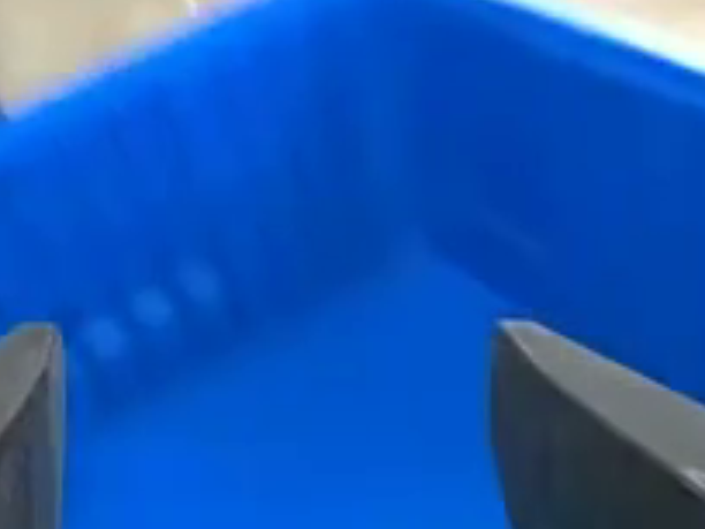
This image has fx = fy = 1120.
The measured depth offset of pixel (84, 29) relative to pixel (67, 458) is three hundred ten centimetres.
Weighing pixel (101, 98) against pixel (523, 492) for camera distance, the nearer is pixel (523, 492).
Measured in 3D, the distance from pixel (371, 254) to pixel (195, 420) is sixteen centimetres.
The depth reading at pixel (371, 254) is seventy-three centimetres.
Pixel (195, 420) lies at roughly sixty-six centimetres from the camera.
